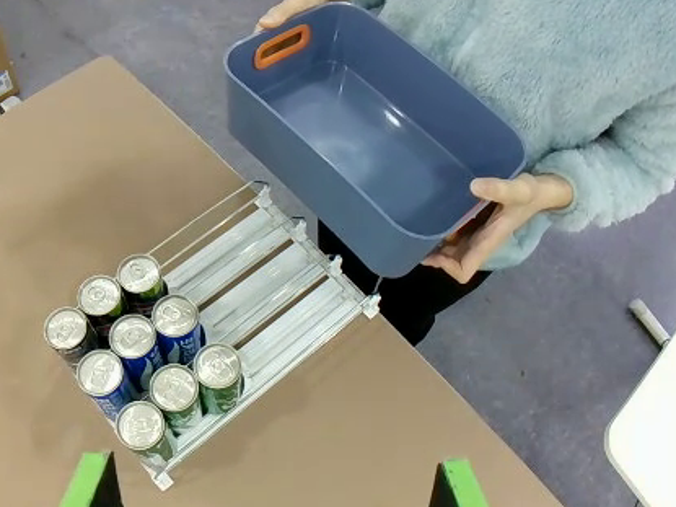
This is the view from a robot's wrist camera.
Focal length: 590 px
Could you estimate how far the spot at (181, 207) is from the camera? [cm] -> That's 84.9cm.
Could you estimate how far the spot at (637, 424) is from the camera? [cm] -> That's 81.1cm.
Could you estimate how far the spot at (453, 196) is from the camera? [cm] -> That's 64.4cm.
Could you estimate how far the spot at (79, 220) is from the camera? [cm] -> That's 81.3cm.
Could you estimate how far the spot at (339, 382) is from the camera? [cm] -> That's 75.9cm.
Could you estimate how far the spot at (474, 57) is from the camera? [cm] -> That's 62.3cm.
